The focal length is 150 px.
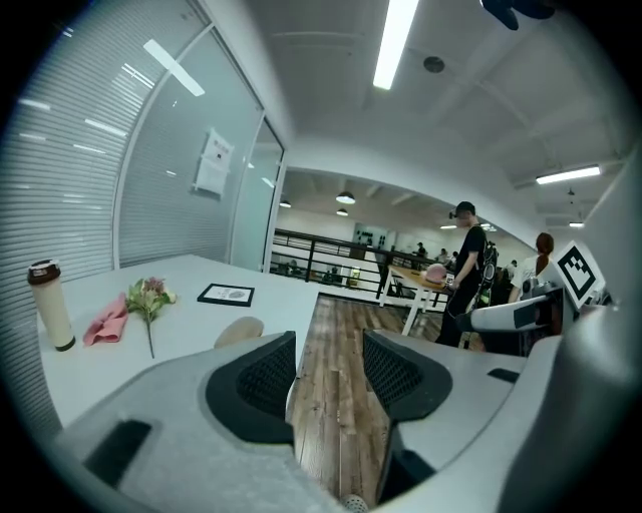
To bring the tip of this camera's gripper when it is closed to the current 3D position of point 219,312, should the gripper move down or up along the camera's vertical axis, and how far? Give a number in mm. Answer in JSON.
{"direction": "down", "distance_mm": 130}

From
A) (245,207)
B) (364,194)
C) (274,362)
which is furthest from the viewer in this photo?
(364,194)

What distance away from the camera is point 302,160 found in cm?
232.5

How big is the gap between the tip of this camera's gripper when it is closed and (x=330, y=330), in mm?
1713

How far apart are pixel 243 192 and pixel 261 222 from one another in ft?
2.19

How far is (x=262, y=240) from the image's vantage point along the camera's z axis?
226.5 centimetres

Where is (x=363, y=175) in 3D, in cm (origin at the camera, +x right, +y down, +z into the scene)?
(63.2, -135.8, 230.8)

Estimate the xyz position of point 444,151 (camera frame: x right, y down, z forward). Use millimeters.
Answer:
(2315, -2056, 2134)

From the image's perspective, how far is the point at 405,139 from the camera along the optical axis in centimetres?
216.7

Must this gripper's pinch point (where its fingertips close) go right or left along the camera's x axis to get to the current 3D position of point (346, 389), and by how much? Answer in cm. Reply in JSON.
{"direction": "right", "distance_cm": 14.8}

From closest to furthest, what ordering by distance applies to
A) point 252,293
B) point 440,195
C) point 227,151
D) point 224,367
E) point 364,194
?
point 224,367, point 252,293, point 227,151, point 440,195, point 364,194

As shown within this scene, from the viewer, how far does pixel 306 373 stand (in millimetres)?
1006

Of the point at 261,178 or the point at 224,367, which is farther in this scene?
the point at 261,178

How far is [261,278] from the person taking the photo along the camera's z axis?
82.3 cm

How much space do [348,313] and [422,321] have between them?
1.27 meters

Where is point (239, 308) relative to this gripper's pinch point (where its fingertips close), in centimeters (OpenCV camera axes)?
(-31.7, 12.9, 37.8)

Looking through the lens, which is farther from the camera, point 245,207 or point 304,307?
point 245,207

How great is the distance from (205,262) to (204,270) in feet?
0.59

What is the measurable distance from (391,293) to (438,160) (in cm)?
279.8

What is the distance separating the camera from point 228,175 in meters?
1.14

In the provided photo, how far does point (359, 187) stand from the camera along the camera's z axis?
390.7 cm

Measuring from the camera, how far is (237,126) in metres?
1.00

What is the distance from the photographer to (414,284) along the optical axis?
1564 millimetres

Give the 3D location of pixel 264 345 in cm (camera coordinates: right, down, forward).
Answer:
(-3.4, 4.9, 7.5)

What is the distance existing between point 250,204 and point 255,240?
54.4cm

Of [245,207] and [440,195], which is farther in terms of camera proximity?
[440,195]

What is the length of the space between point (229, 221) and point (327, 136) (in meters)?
2.21
